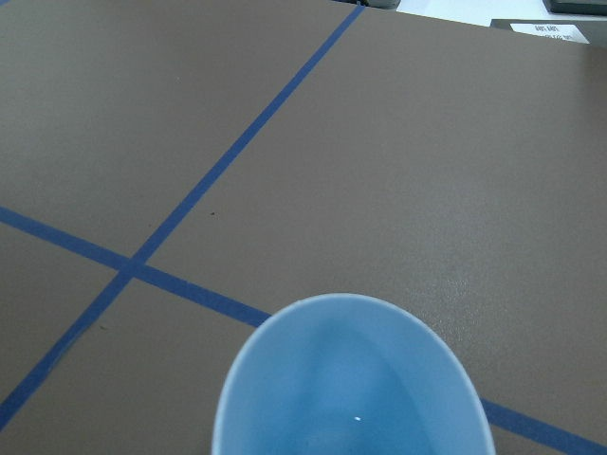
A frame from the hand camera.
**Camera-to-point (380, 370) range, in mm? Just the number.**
160

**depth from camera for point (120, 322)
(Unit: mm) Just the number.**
235

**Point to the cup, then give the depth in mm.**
(352, 388), 171 millimeters

